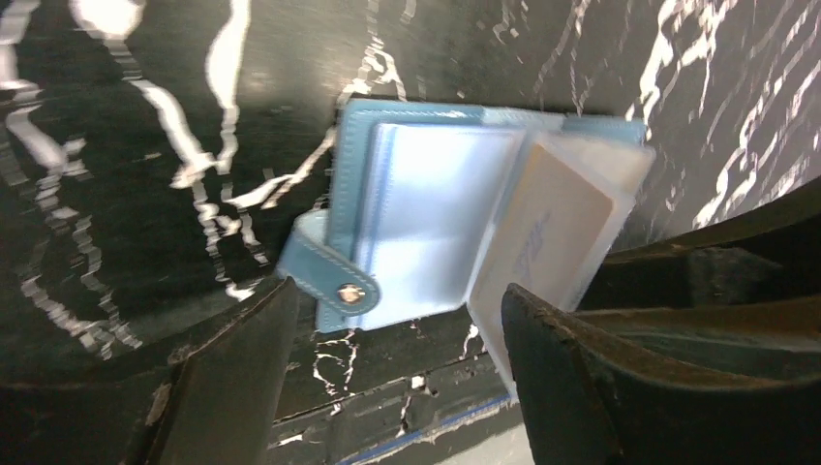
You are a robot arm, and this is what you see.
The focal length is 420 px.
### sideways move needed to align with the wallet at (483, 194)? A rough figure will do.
37 mm right

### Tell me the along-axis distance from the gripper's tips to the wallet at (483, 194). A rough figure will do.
46 mm

